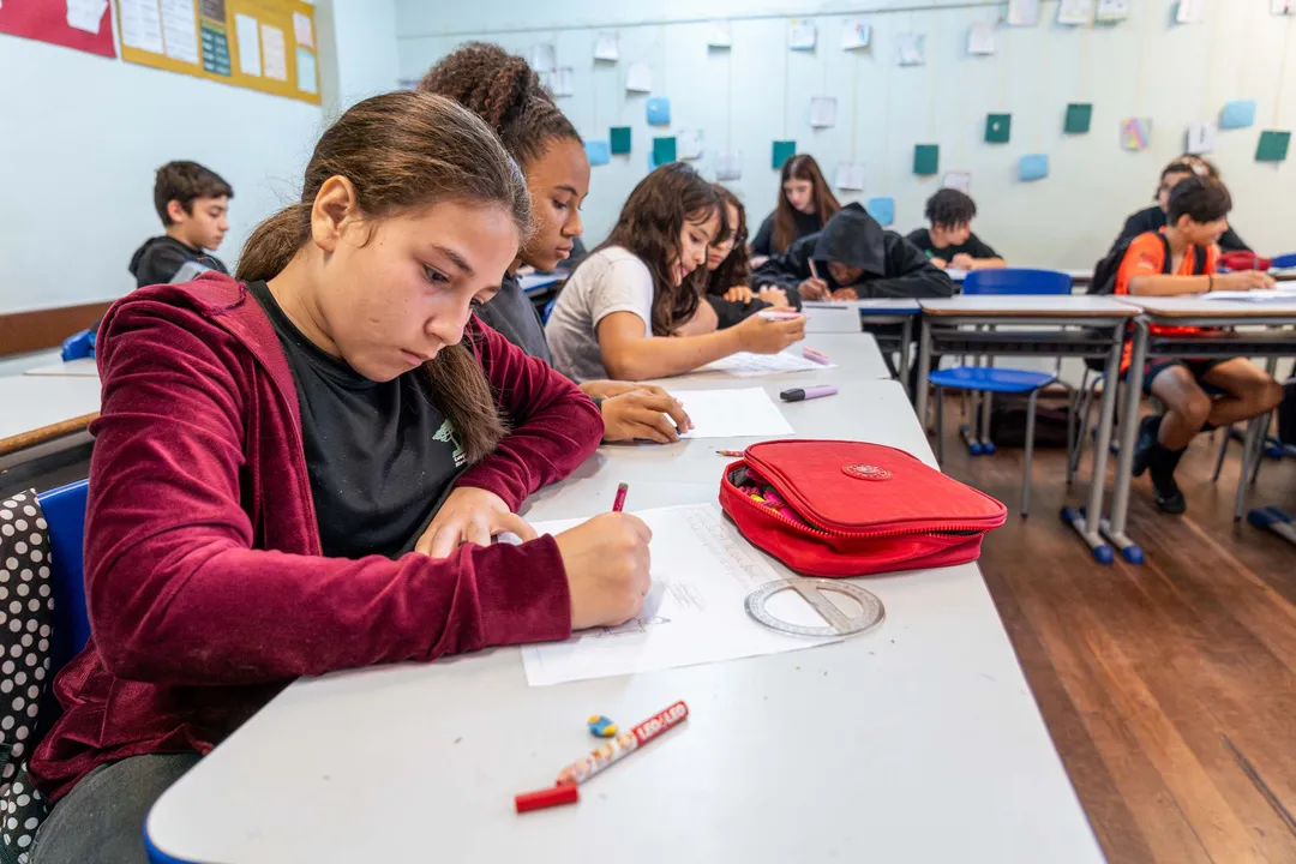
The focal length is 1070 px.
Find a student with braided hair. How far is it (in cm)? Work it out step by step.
Pixel: (555, 217)
Edges: (477, 43), (629, 436)
Size in pixels = √((629 - 477)² + (436 - 43)²) = 421 px
Actual size ≈ 58.0 cm
Depth = focal length · actual size / size in pixels = 1070 · 58.0 / 421 = 147.4 cm
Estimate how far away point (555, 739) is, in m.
0.71
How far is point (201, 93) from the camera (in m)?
3.66
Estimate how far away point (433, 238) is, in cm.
92.1
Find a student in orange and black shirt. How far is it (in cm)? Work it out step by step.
Pixel: (1192, 376)
Edges: (1181, 510), (1194, 177)
Size in pixels = √((1194 - 1181)² + (510 - 177)²) = 333 px
Actual size ≈ 97.3 cm
Depth = focal length · actual size / size in pixels = 1070 · 97.3 / 333 = 312.6 cm
